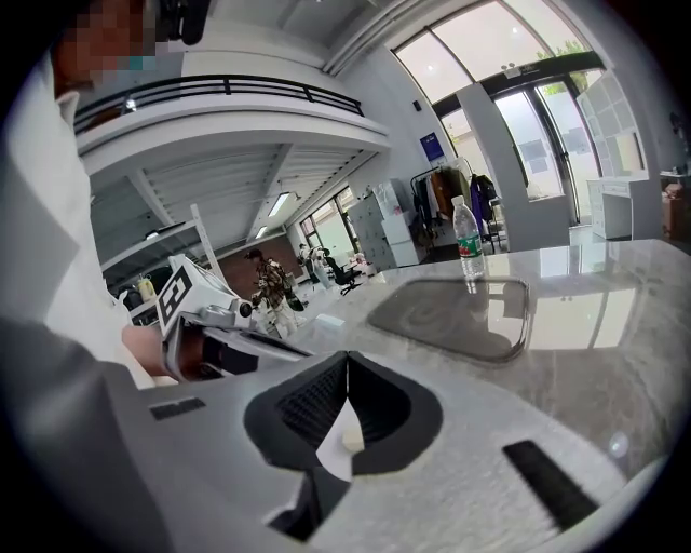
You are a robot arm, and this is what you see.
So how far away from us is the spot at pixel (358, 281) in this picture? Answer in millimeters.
4001 mm
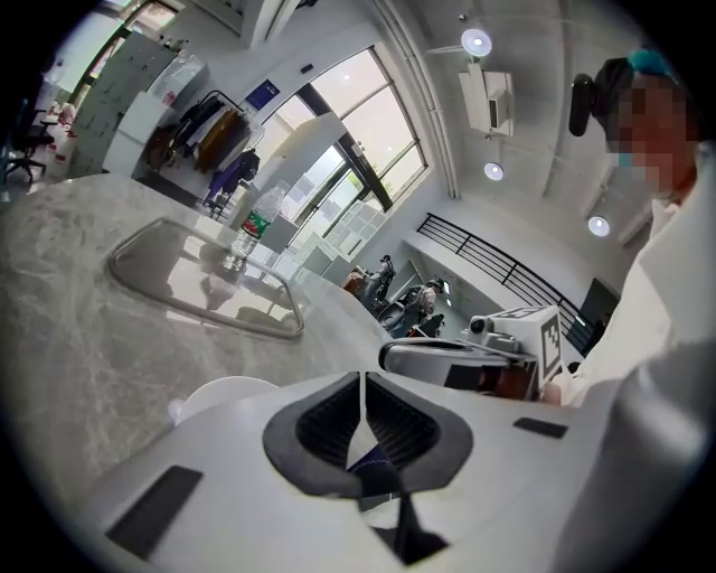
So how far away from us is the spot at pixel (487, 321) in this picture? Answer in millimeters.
161 mm
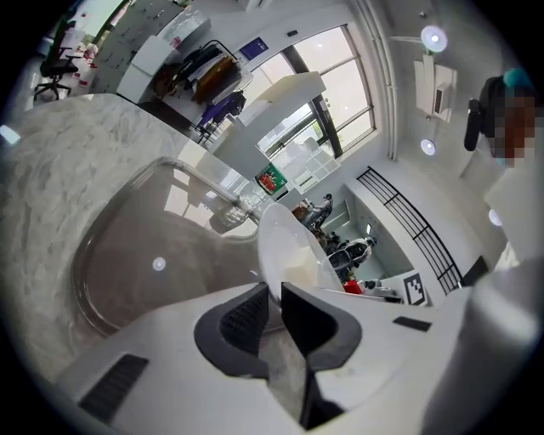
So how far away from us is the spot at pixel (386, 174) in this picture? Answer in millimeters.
3879 mm
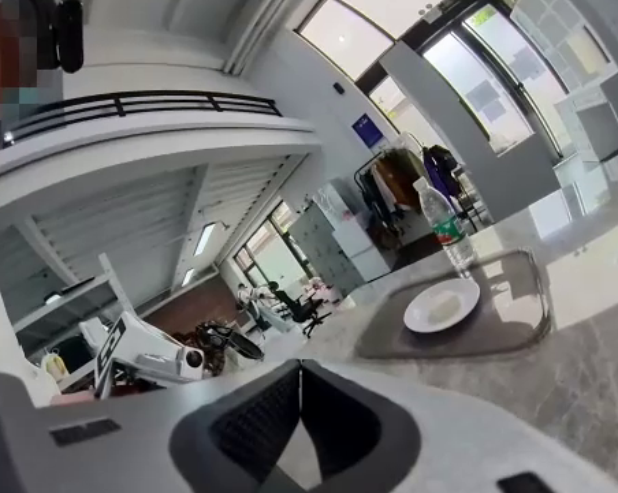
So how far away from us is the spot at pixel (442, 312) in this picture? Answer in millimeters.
343 mm
